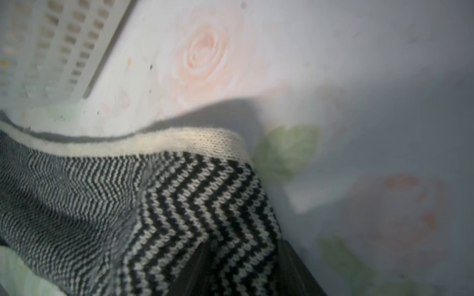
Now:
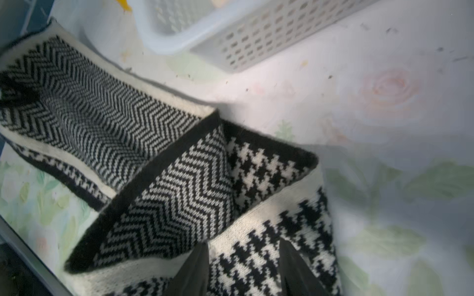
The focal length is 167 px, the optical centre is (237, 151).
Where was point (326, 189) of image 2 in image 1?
hidden
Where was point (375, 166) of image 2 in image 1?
hidden
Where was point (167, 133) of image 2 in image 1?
[55, 181]
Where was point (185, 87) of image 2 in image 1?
[61, 130]
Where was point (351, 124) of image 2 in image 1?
[179, 116]
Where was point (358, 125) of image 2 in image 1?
[184, 115]
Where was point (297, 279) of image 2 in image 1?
on the gripper
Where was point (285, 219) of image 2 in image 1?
moved
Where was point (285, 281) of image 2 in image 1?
on the gripper
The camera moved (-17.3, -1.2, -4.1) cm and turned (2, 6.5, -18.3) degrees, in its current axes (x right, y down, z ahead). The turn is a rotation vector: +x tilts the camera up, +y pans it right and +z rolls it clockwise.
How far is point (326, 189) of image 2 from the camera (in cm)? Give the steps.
In image 1: hidden, so can't triangulate
Depth ≈ 17.5 cm
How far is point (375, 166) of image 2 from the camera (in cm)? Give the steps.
In image 1: hidden, so can't triangulate
Depth ≈ 16.4 cm
